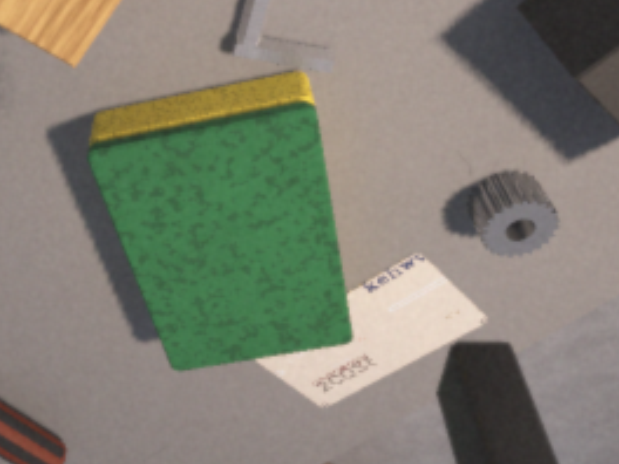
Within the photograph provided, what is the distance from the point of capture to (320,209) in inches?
9.47

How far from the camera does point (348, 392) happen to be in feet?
1.139

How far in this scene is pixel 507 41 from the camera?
23.6cm

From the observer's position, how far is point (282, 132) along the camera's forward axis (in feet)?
0.717

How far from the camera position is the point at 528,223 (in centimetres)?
27.2

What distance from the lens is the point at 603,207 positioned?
0.289 metres

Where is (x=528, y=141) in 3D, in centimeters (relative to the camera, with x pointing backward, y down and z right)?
(-26.4, -3.1, 7.4)

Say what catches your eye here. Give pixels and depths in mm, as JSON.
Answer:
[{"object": "gear", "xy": [507, 205], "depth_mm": 261}, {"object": "sponge", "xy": [226, 219], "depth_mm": 238}, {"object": "card", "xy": [385, 331], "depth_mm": 322}]

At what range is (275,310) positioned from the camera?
270 millimetres

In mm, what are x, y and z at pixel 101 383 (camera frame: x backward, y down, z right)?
(-325, 66, -91)

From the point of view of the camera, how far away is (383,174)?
0.872ft
